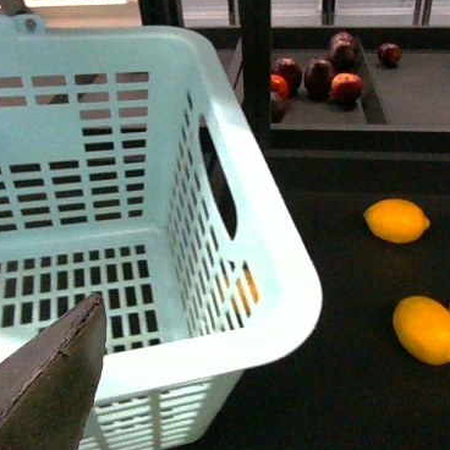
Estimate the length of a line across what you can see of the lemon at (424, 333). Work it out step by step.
Actual size ≈ 6.3 cm
Edges: (408, 350), (448, 311)
Apparent size = √((448 - 408)² + (350 - 311)²) = 56 px
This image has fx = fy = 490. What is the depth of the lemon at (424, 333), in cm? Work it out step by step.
Distance = focal length × actual size / apparent size = 490 × 6.3 / 56 = 55.1 cm
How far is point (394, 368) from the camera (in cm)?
51.4
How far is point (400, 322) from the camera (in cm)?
52.9
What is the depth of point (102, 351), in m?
0.097
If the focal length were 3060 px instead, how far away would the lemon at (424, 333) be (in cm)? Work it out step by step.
Distance = focal length × actual size / apparent size = 3060 × 6.3 / 56 = 344.2 cm
